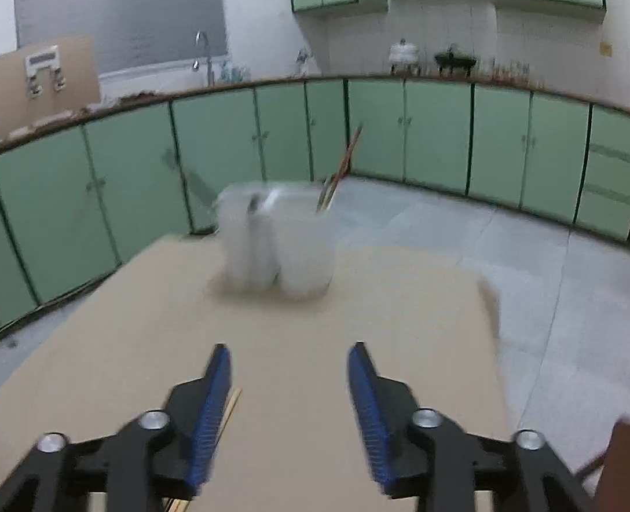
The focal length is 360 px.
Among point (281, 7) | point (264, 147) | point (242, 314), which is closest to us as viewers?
point (242, 314)

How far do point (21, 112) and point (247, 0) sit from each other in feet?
5.97

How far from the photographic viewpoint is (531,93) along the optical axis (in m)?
1.58

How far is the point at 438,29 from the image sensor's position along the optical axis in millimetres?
2187

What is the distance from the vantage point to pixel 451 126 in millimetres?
2010

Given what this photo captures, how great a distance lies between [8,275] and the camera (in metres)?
1.07

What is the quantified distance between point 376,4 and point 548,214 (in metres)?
1.96

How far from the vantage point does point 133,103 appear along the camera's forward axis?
132.9cm

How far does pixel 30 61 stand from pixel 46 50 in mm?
89

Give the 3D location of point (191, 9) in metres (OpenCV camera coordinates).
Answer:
(-0.774, -1.634, 1.833)

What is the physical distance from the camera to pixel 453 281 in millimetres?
483

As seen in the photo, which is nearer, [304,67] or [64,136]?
[64,136]

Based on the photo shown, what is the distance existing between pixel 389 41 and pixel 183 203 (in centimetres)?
211.0

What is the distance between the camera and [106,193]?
1.36 meters

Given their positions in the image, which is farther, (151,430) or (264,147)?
(264,147)

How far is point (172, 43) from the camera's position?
6.017 feet

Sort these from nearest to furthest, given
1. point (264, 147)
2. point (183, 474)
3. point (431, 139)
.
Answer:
point (183, 474)
point (264, 147)
point (431, 139)

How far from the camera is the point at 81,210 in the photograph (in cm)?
129.1

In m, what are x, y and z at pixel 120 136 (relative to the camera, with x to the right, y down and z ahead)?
(-0.843, -0.530, 1.328)

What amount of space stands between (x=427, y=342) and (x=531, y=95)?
1.91 meters

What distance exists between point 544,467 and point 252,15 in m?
2.87

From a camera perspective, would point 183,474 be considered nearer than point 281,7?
Yes

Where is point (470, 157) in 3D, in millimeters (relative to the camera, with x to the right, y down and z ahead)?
(977, -609, 2018)
